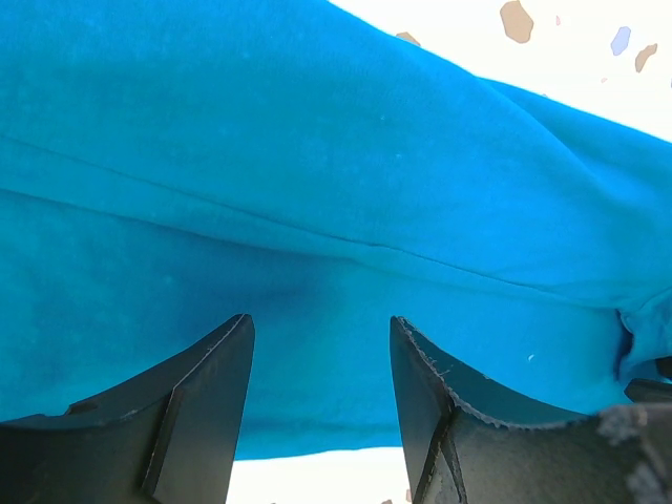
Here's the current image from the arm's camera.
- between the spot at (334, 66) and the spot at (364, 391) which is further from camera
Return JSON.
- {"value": "spot at (364, 391)"}
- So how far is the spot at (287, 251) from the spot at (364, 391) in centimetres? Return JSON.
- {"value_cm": 8.3}
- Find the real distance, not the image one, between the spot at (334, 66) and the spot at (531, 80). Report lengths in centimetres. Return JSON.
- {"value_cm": 10.7}
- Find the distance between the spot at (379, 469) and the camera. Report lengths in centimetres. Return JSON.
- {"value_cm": 22.2}
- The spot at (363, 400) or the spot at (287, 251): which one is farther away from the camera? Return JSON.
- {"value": "spot at (363, 400)"}
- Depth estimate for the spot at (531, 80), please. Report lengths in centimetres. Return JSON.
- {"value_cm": 19.5}
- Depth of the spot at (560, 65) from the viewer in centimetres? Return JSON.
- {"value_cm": 20.0}
